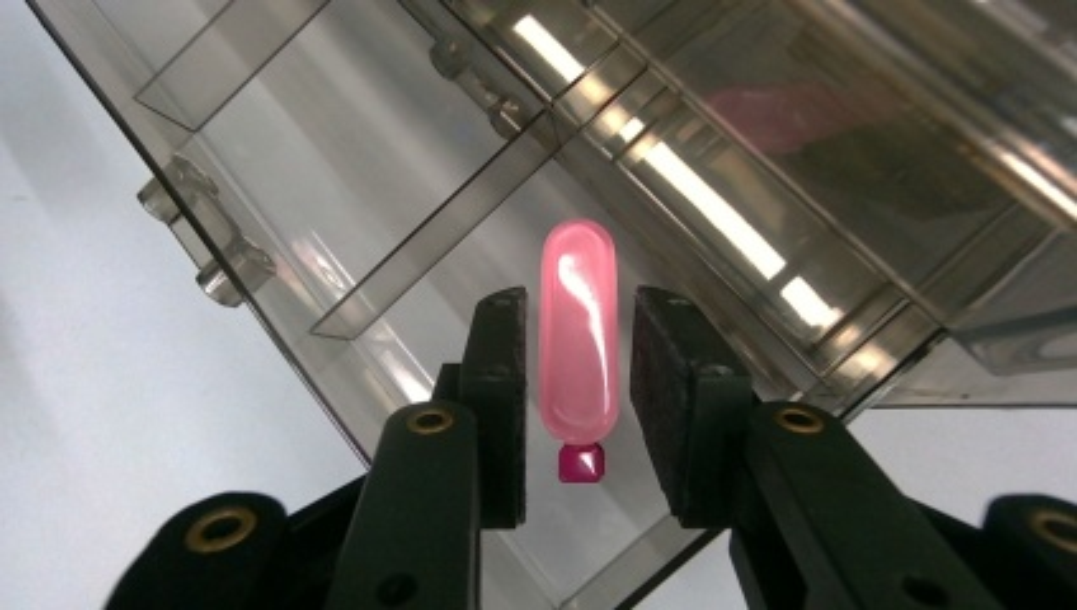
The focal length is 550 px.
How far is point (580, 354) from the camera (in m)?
0.089
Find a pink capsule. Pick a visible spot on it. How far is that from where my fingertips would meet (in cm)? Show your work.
Where the fingertips would meet: pixel (581, 336), depth ≈ 11.2 cm
Pink capsule: pixel (577, 334), depth ≈ 8.9 cm
Forward = object depth − fingertip depth = 8.9 − 11.2 = -2.3 cm
Right of the fingertips ≈ -0.2 cm
Down from the fingertips ≈ -0.2 cm
Distance = √(forward² + right² + down²) = √((-2.3)² + (-0.2)² + (-0.2)²) = 2.3 cm
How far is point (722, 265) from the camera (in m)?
0.145
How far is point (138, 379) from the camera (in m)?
0.164
